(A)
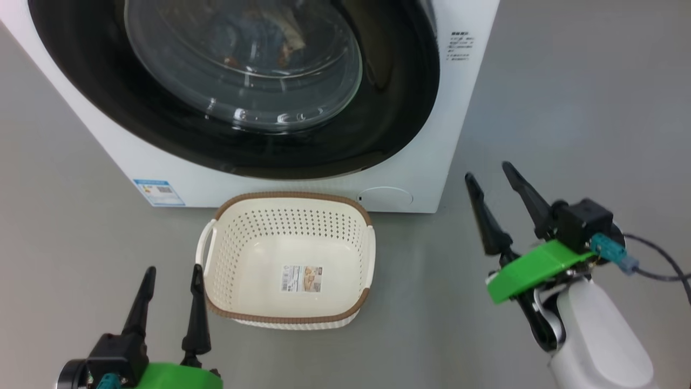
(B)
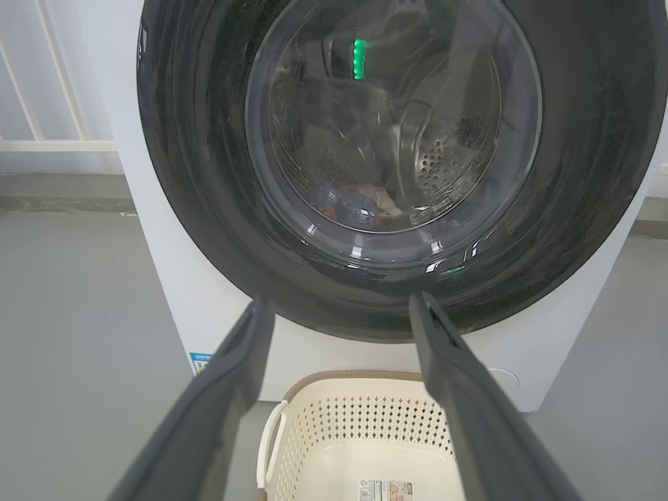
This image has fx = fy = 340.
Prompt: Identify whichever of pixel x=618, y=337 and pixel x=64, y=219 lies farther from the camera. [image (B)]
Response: pixel x=64, y=219

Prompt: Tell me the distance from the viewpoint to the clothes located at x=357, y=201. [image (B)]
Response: 0.396 m

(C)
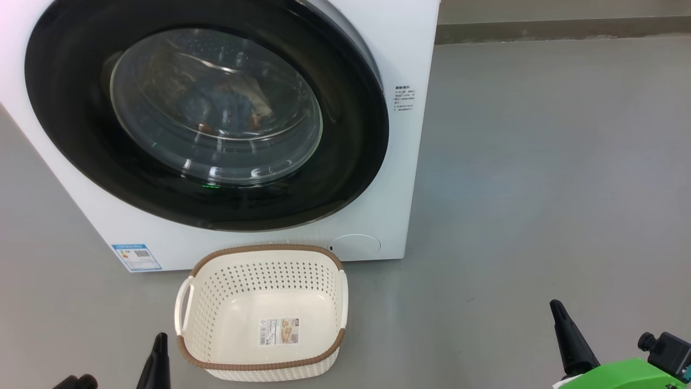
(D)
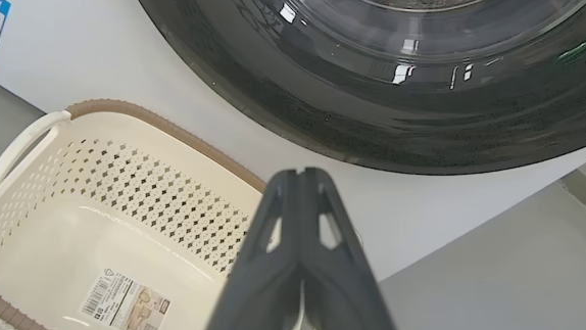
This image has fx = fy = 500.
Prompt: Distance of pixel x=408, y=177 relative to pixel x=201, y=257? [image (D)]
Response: 0.240 m

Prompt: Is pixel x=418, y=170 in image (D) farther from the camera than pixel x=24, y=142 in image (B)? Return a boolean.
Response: false

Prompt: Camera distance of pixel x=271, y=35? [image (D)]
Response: 0.380 m

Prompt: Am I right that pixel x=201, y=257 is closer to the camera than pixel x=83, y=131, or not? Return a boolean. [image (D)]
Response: false

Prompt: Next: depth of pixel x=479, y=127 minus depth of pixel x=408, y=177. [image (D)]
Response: -0.104 m

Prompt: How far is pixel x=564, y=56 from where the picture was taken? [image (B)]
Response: 0.255 m

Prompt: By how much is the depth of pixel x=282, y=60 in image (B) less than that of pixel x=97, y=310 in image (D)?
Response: 0.169 m

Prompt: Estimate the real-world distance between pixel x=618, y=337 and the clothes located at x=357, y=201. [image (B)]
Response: 0.712 m

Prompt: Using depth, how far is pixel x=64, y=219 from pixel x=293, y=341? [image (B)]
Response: 1.065 m

